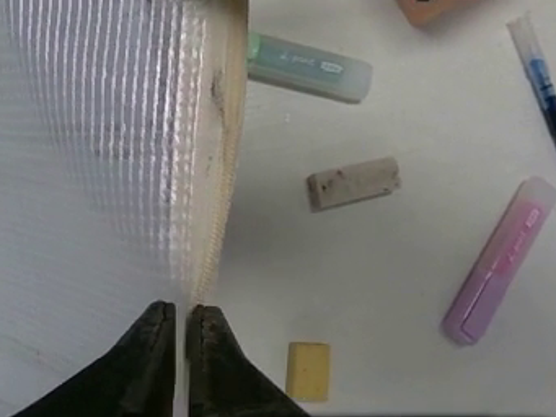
Query: If the purple highlighter seen at x=473, y=310 were pushed to the right in the image, would it end up nearer the photo's centre?
1) no 2) yes
Result: 1) no
Query: With a gradient filter shading the upper part of the frame, which of the green highlighter seen at x=281, y=62 or the purple highlighter seen at x=473, y=310 receives heavier shading?
1) the purple highlighter 2) the green highlighter
Result: 2) the green highlighter
Query: Shove the purple highlighter seen at x=473, y=310 away from the green highlighter seen at x=281, y=62: does it go left or right in this picture?
1) right 2) left
Result: 1) right
Query: Suppose the yellow eraser is slid to the left in the camera's view while the gripper stays still. Relative to the gripper, is the yellow eraser moving away from it or toward it?
1) away from it 2) toward it
Result: 2) toward it
